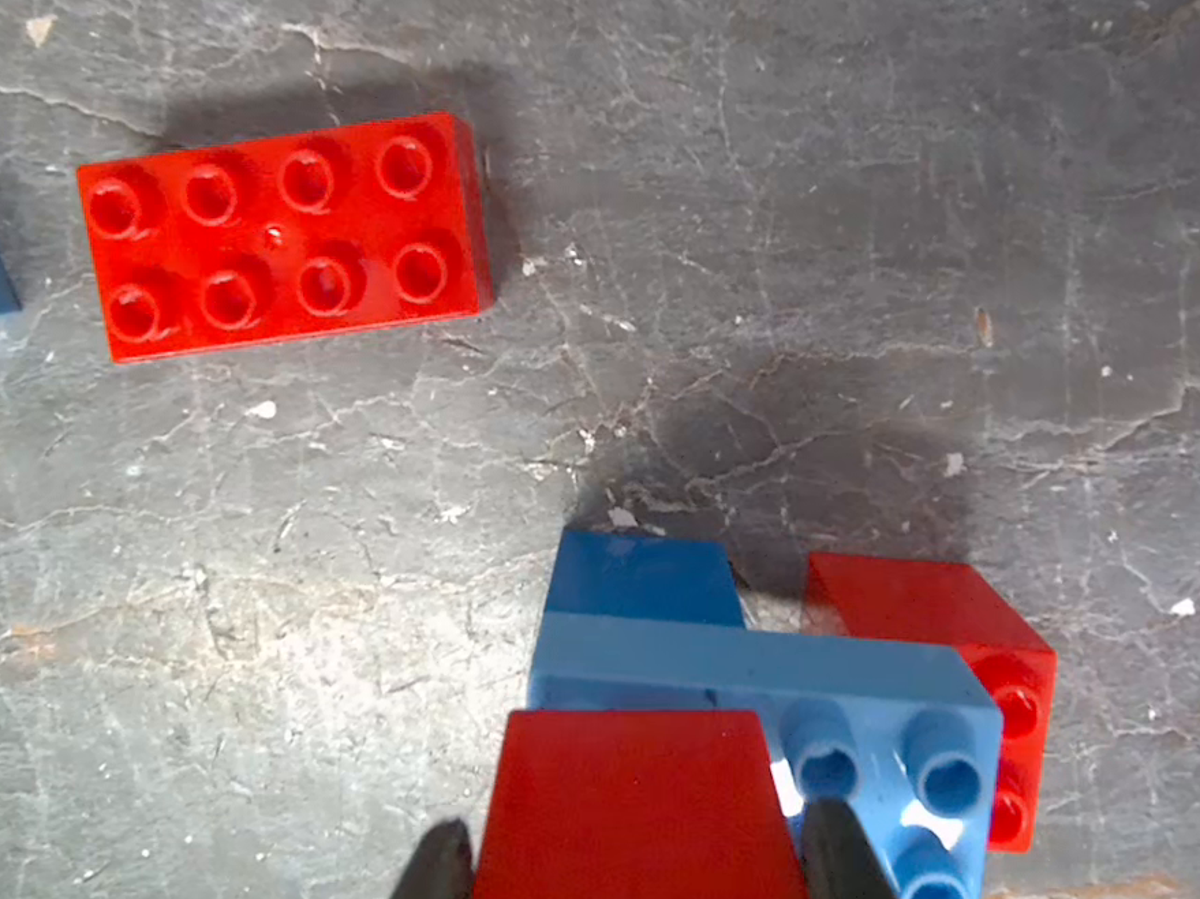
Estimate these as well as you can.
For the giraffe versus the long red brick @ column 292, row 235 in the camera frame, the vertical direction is down.
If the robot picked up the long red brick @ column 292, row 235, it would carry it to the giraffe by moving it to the right in the frame.
